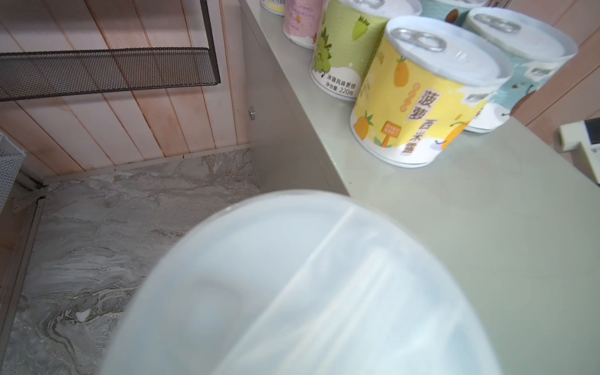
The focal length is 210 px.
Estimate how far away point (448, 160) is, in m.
0.167
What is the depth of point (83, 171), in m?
0.535
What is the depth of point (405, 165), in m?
0.155
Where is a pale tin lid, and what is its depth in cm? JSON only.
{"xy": [442, 47], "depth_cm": 12.4}
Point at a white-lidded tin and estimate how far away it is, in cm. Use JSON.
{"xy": [538, 47], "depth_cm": 14.8}
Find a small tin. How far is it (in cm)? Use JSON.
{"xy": [436, 73], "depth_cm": 10.8}
